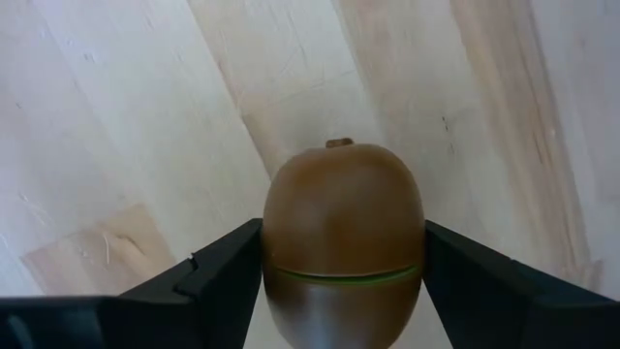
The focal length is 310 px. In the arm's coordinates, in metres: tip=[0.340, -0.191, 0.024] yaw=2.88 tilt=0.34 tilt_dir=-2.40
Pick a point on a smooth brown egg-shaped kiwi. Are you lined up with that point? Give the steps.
Smooth brown egg-shaped kiwi: pixel (345, 237)
Where the gripper would land: (341, 234)
Offset right in the picture: about -0.004 m
Offset up in the picture: about 0.004 m
Picture right, in the arm's axes = (cos(yaw), sin(yaw)) = (cos(2.88), sin(2.88)) = (-0.966, 0.259)
Picture up, in the arm's axes = (-sin(yaw), cos(yaw)) = (-0.259, -0.966)
Move = offset right * picture right + offset up * picture up = -0.004 * (-0.966, 0.259) + 0.004 * (-0.259, -0.966) = (0.003, -0.005) m
Goal = tip + move = (0.340, -0.191) + (0.003, -0.005) = (0.343, -0.196) m
Distance to move = sqrt(0.003^2 + (-0.005)^2) = 0.006 m
Lined up (within 0.02 m)? 0.006 < 0.02, so yes
